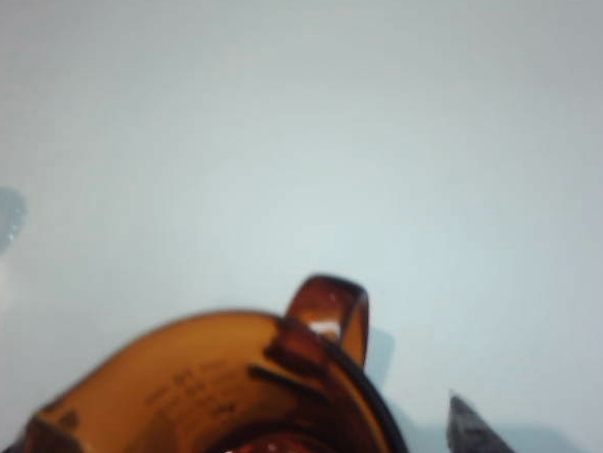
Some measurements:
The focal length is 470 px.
How far into the scene is the spot at (151, 325), counting from the camera?
Answer: Around 15.6 centimetres.
When you look at this photo, can you tell me which of the two, the spot at (105, 69) or the spot at (267, 273), is positioned farther away from the camera that took it?
Answer: The spot at (105, 69).
Check whether the distance from the camera to the spot at (68, 283) exceeds 7.6 centimetres. (yes/no)
Answer: yes
How far does the camera sit from the spot at (171, 12)?
Answer: Somewhere near 27.5 centimetres.
please estimate depth for the spot at (200, 81)
Answer: The camera is 23.1 centimetres from the spot at (200, 81).
